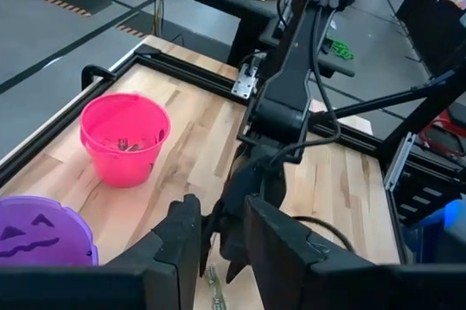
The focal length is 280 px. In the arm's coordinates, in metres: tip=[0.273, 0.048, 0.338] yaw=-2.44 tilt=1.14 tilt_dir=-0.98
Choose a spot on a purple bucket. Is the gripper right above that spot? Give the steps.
Purple bucket: at (17, 230)
Going straight down, the gripper lands: below the picture
Error right in the picture ≈ -0.176 m
Error up in the picture ≈ 0.113 m
Picture right, in the arm's axes = (cos(yaw), sin(yaw)) = (cos(-2.44), sin(-2.44)) = (-0.764, -0.645)
Picture up, in the arm's axes = (-sin(yaw), cos(yaw)) = (0.645, -0.764)
Move = error right × picture right + error up × picture up = -0.176 × (-0.764, -0.645) + 0.113 × (0.645, -0.764) = (0.207, 0.027) m
Target = tip + move = (0.273, 0.048) + (0.207, 0.027) = (0.480, 0.075) m
Length of the move = √(0.207² + 0.027²) = 0.209 m
Lined up (within 0.02 m)? 0.209 ≥ 0.02, so no
